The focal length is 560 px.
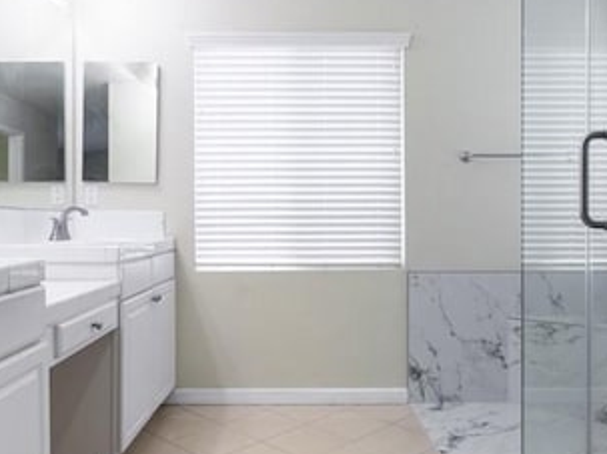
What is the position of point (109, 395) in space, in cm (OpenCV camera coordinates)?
(-73, 64, 213)

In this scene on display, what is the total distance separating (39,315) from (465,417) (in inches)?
86.5

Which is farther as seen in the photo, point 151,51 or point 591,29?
point 151,51

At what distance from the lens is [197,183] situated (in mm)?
3032

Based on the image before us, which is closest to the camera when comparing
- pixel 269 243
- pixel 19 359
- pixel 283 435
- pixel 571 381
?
pixel 19 359

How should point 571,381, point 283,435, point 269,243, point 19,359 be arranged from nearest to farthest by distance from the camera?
1. point 19,359
2. point 571,381
3. point 283,435
4. point 269,243

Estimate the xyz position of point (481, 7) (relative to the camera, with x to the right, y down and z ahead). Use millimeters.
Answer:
(966, -1185, 3055)

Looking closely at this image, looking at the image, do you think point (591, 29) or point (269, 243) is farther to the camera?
point (269, 243)

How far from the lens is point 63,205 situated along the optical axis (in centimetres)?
286

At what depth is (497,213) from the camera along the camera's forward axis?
10.0ft

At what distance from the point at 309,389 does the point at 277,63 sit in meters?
1.76

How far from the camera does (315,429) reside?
2668mm

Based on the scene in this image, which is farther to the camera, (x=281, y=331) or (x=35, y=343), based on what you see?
(x=281, y=331)

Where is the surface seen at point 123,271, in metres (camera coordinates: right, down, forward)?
(-0.70, 0.17, 2.19)

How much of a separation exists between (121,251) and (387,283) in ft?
4.80

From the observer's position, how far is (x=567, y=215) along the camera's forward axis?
174 cm

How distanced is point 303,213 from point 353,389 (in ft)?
3.25

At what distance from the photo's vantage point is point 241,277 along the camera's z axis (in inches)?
119

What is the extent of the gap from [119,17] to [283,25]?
0.87 metres

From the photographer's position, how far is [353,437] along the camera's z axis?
257cm

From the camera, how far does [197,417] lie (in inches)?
111

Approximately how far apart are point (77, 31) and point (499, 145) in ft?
7.61

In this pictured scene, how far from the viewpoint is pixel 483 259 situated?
10.0 feet
